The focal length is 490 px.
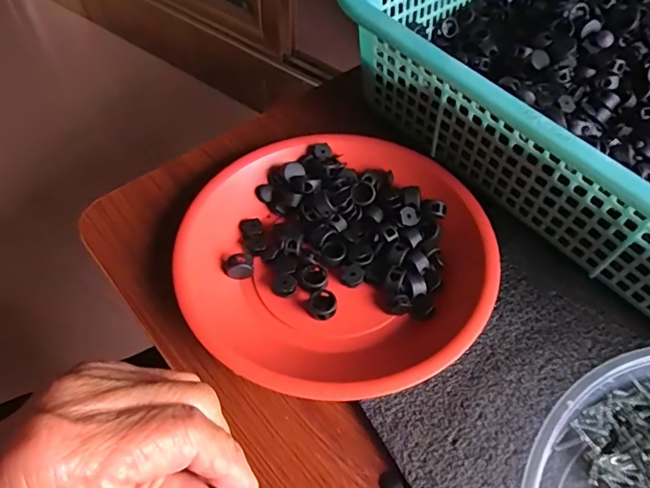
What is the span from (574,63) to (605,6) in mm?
76

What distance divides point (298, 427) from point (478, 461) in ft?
0.327

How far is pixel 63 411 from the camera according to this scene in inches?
6.01

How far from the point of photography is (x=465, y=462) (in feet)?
0.857

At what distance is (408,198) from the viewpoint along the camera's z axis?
1.062ft

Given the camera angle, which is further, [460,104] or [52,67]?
[52,67]

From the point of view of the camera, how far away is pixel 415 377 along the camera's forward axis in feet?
0.827

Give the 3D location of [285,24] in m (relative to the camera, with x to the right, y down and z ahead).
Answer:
(-0.101, -0.564, 1.249)

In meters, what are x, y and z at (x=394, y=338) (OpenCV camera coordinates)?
(0.041, 0.056, 0.288)

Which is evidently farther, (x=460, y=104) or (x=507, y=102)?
(x=460, y=104)

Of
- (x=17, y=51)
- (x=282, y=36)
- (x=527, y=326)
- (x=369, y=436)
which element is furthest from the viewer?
(x=17, y=51)

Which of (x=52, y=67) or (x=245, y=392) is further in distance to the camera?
(x=52, y=67)

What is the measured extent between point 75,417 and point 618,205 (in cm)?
27.6

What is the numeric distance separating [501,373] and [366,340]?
0.083 m

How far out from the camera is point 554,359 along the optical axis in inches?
11.67

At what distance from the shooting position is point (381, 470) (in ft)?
0.865

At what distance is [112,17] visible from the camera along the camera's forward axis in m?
1.484

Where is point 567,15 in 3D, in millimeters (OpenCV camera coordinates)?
(196, -185, 393)

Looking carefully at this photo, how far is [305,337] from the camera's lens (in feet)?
0.964

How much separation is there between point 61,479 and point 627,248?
0.296m

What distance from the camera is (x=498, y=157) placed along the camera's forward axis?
316 millimetres

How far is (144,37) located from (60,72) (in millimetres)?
384

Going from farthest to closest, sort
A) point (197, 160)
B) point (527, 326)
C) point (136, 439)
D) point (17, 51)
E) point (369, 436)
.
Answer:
point (17, 51) > point (197, 160) > point (527, 326) > point (369, 436) > point (136, 439)
